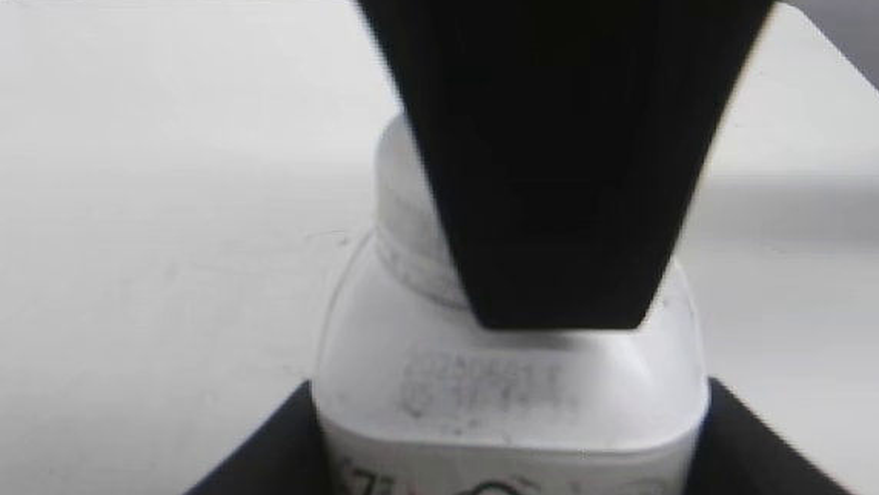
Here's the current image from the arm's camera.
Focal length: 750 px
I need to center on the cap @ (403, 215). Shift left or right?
left
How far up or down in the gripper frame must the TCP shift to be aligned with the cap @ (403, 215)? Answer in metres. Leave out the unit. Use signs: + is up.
0.041
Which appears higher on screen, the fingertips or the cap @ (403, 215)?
the cap @ (403, 215)
